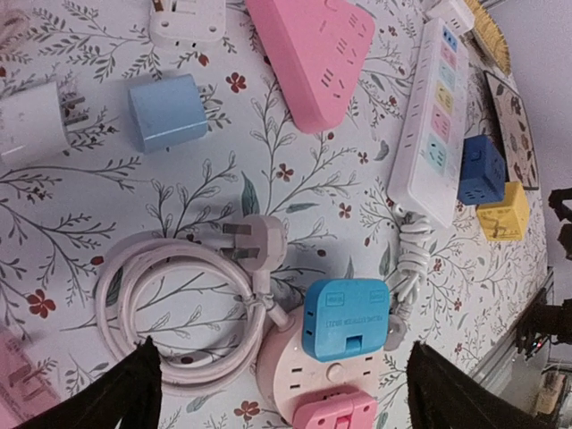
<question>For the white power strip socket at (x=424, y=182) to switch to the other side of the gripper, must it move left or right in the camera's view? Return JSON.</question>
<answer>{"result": "left"}</answer>
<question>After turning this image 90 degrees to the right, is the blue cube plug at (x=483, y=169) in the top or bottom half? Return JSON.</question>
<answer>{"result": "bottom"}</answer>
